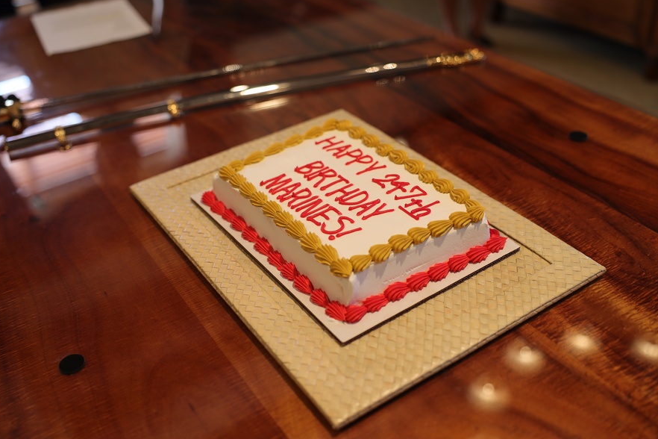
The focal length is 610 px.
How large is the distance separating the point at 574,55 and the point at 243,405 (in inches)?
101

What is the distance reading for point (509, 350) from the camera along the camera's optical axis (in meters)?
0.75

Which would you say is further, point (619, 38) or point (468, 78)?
point (619, 38)

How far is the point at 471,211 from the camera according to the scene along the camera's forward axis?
847 millimetres

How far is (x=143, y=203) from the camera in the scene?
103 centimetres

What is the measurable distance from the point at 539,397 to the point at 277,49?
3.69ft

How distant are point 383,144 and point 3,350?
2.07 feet

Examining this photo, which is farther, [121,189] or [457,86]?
[457,86]

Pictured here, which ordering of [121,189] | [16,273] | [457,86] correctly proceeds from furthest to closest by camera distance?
1. [457,86]
2. [121,189]
3. [16,273]

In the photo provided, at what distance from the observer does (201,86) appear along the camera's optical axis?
1412mm

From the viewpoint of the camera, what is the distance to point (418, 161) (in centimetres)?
96

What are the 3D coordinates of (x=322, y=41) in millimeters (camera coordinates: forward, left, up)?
(1576, 16, 456)

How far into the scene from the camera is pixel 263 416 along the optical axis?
0.70 metres

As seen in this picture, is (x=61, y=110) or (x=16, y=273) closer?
(x=16, y=273)

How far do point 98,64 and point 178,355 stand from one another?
101 cm

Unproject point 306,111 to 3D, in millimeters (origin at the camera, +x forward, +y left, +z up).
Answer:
(1286, 48, 225)

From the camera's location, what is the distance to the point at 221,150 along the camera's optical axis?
1.18m

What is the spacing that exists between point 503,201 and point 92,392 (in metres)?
0.67

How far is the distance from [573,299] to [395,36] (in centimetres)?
96

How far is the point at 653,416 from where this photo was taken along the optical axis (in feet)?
2.18

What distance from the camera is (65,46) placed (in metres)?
1.62

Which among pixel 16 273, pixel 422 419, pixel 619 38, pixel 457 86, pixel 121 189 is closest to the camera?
pixel 422 419

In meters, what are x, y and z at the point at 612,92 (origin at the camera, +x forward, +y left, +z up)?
(2.46, -1.13, 0.50)
